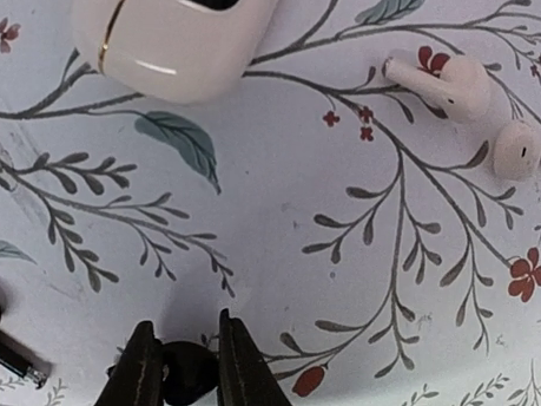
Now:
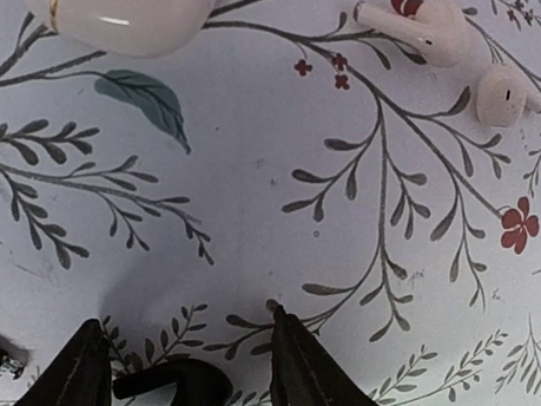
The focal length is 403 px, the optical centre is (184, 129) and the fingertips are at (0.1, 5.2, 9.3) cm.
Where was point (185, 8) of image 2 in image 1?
[226, 62]
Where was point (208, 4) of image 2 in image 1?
[247, 58]
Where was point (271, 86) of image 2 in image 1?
[300, 135]
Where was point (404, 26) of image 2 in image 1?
[430, 84]
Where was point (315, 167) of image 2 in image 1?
[335, 212]
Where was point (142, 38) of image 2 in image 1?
[184, 87]
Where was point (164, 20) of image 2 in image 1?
[205, 72]
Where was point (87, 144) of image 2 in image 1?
[125, 179]
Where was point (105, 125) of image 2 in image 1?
[142, 162]
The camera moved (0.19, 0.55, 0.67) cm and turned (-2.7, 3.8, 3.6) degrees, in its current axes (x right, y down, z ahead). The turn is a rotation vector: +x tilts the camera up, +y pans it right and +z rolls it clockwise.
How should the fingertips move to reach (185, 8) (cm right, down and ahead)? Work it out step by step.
In image 1: (226, 62)
Lens distortion: small
Without the rotation = (226, 62) rotated by (2.7, -3.8, -3.6) degrees = (194, 41)
Parallax in y = 41 - 8 = 33 px
Pixels from centre = 41 - 129 = -88 px
Depth = (focal length * move down - pixels from centre * move ahead) / parallax = (403 * 0.55 - (-88) * 0.67) / 33 = (221.65 - (-58.96)) / 33 = 280.61 / 33 = 8.5 cm
Right of the camera = (x - centre x) * depth / focal length = (185 - 184) * 8.5 / 403 = 0.0 cm
Down from the camera = (y - centre y) * depth / focal length = (8 - 129) * 8.5 / 403 = -2.6 cm
From the fingertips = (right, down, depth) - fingertips = (0.0, -2.6, 8.5) - (0.1, 5.2, 9.3) = (-0.1, -7.8, -0.8) cm
Between the fingers? no
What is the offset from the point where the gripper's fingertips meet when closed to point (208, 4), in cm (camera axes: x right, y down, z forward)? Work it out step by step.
In image 1: (247, 58)
Lens distortion: too large to triangulate
Depth ≈ 8.1 cm
Right of the camera = (x - centre x) * depth / focal length = (208 - 184) * 8.1 / 403 = 0.5 cm
Down from the camera = (y - centre y) * depth / focal length = (4 - 129) * 8.1 / 403 = -2.5 cm
From the fingertips = (right, down, depth) - fingertips = (0.5, -2.5, 8.1) - (0.1, 5.2, 9.3) = (0.4, -7.7, -1.2) cm
Between the fingers? no
